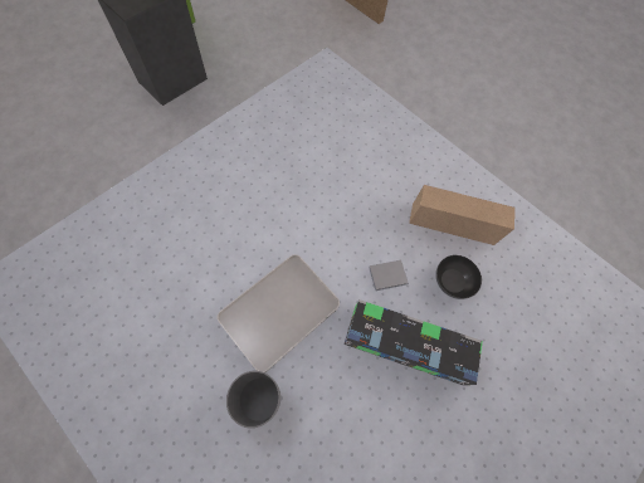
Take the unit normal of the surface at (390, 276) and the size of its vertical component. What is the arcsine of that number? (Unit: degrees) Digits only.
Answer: 90
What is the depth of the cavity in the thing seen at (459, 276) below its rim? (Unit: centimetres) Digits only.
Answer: 3.2
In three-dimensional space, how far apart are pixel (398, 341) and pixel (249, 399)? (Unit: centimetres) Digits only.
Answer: 30.3
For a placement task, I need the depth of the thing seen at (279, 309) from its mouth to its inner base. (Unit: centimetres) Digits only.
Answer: 1.6
